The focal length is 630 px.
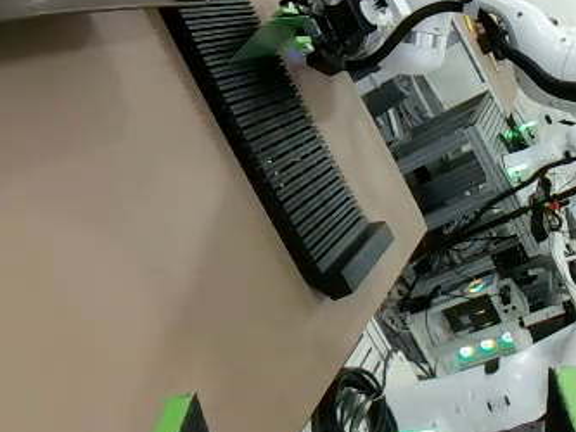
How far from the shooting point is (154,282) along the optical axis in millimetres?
539

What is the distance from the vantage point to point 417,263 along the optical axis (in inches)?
115.02

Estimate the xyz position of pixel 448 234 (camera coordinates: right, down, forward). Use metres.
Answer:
(0.710, 0.081, 2.715)

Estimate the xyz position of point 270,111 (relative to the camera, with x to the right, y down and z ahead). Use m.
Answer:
(-0.022, -0.129, 0.767)

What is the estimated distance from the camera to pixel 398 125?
322.8cm

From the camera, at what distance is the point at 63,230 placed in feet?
1.56

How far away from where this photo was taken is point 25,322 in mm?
418

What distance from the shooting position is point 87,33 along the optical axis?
0.58 metres

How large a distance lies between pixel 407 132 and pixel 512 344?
121.1 cm

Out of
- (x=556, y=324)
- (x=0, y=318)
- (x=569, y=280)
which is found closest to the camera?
(x=0, y=318)

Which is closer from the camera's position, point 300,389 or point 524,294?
point 300,389

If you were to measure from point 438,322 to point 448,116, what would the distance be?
101.9 centimetres

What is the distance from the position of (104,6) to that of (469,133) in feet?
7.04

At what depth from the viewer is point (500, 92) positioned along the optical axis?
7.822 ft

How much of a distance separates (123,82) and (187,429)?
0.52m

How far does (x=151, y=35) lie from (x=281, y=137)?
20.5cm

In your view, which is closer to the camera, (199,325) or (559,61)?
(199,325)

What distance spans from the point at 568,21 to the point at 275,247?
3762 millimetres

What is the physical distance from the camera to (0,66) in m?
0.48

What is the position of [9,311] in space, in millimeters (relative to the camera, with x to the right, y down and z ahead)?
(-198, 67, 411)

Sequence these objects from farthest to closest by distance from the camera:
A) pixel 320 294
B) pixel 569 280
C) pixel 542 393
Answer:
1. pixel 569 280
2. pixel 542 393
3. pixel 320 294

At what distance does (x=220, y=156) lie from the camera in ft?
2.25
